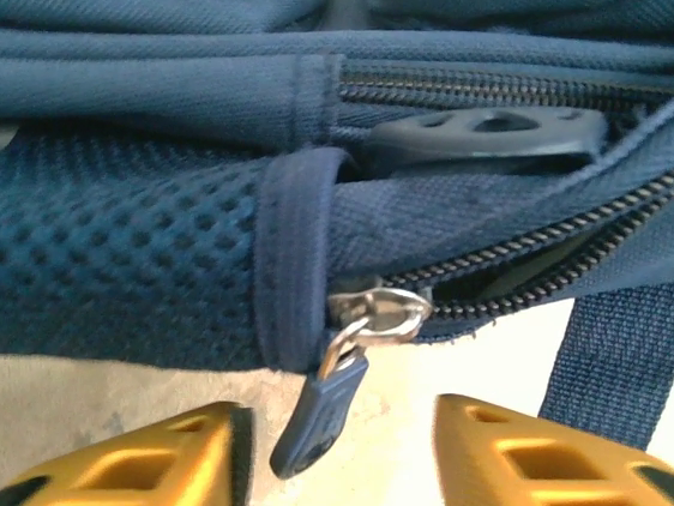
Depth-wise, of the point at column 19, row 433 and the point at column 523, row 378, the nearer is the point at column 19, row 433.
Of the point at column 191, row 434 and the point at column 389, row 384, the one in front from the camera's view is the point at column 191, row 434.
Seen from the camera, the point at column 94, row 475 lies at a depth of 6.5 cm.
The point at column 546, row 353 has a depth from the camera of 25.0 cm.
